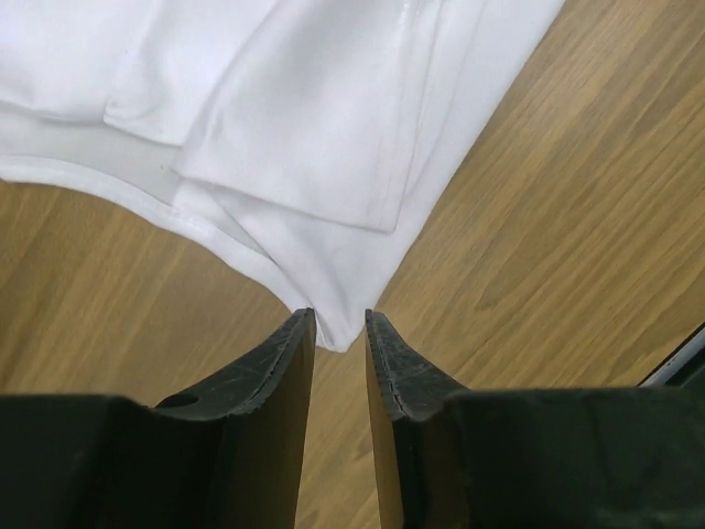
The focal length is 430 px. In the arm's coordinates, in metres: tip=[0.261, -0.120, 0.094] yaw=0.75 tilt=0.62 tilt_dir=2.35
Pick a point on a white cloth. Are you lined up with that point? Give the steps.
White cloth: at (320, 127)
Going straight down, the gripper lands at: (347, 262)
Gap right in the picture: about -0.013 m
Gap up in the picture: about 0.067 m
Picture right, in the arm's axes = (cos(yaw), sin(yaw)) = (cos(0.75), sin(0.75)) = (0.732, 0.682)
Picture up, in the arm's axes = (-sin(yaw), cos(yaw)) = (-0.682, 0.732)
Move = gap right * picture right + gap up * picture up = -0.013 * (0.732, 0.682) + 0.067 * (-0.682, 0.732) = (-0.055, 0.040) m
Target = tip + move = (0.261, -0.120) + (-0.055, 0.040) = (0.206, -0.080) m
Length of the move = sqrt((-0.055)^2 + 0.040^2) = 0.068 m
Lined up (within 0.02 m)? 0.068 >= 0.02, so no
